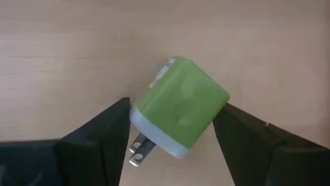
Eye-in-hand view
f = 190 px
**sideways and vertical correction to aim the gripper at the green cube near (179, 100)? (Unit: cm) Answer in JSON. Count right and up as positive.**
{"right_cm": 0.1, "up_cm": 1.6}

